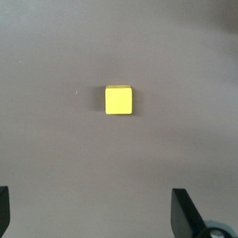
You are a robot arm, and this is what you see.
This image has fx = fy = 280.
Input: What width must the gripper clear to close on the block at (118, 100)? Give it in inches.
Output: 2.1 inches
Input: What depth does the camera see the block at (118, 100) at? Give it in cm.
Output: 51.8 centimeters
